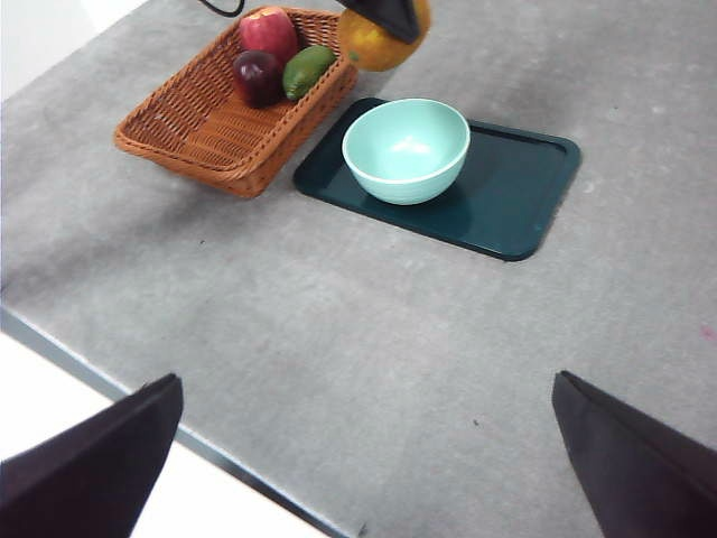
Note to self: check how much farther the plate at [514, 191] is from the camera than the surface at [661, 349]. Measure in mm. About 111 millimetres.
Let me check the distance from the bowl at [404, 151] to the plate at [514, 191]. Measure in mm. About 119 millimetres.
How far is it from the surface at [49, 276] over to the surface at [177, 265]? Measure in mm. About 137 millimetres.
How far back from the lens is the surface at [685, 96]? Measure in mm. About 538 millimetres.
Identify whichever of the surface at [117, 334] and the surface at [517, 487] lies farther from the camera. The surface at [117, 334].
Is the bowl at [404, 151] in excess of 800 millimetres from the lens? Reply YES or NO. NO.
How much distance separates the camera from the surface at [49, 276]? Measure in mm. About 515 millimetres.
